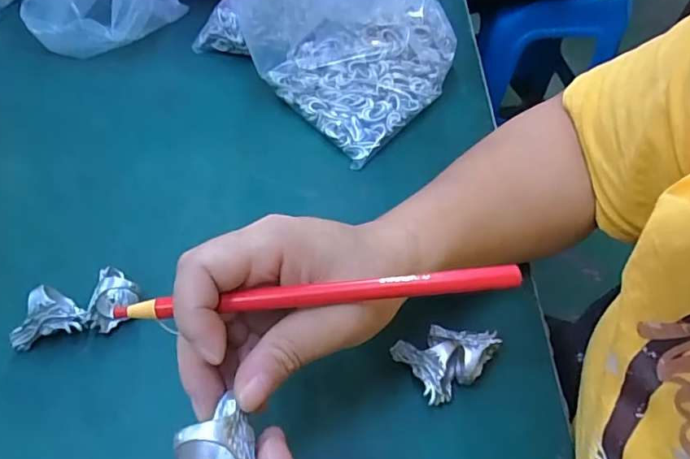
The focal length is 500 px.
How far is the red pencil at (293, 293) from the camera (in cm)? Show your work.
Opposite edges: (113, 314), (521, 275)
Actual size across the view ≈ 17.2 cm
Apparent size = √((521 − 113)² + (314 − 275)²) = 410 px
Distance from the camera = focal length × actual size ÷ apparent size = 500 × 17.2 ÷ 410 = 21.0 cm
